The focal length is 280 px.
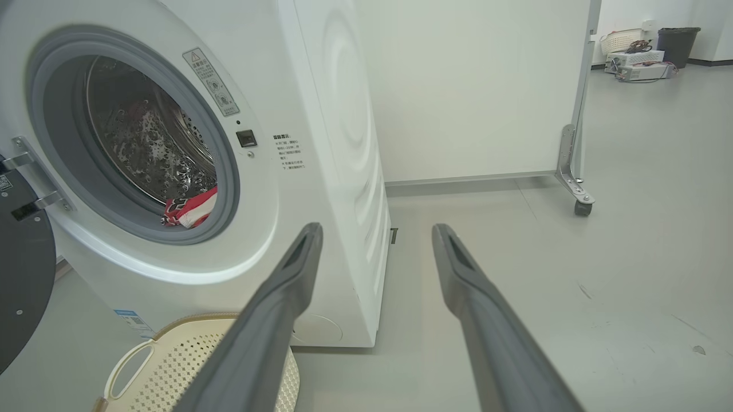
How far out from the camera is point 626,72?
1840mm

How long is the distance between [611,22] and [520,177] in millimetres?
2174

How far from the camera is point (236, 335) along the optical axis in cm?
6.0

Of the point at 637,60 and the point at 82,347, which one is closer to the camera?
the point at 82,347

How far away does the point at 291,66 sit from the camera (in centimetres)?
27.4

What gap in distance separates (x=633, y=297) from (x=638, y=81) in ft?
6.414

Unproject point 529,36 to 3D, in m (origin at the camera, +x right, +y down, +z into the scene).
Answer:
(0.411, -0.421, 0.682)

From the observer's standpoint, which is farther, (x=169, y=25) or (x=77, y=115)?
(x=77, y=115)

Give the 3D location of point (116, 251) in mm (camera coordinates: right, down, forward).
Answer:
(-435, 82, 479)

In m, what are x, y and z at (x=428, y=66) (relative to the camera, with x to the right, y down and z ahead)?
(0.173, -0.378, 0.760)

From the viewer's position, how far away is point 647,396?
397mm

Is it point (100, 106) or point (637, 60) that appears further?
point (637, 60)

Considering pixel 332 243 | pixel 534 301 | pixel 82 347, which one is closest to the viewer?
pixel 332 243

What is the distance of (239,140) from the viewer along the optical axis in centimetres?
33.8

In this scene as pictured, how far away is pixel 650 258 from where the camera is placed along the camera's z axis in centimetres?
60.7

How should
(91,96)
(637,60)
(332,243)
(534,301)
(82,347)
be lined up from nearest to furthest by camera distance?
(332,243), (91,96), (534,301), (82,347), (637,60)

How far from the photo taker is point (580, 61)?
2.269ft

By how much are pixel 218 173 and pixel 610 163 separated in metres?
1.225

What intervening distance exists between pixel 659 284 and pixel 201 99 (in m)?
0.880

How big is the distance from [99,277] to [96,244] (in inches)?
3.20

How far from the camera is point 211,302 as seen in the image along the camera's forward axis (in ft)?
1.625

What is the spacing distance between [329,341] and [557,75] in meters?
0.848

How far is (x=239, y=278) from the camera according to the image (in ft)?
1.476
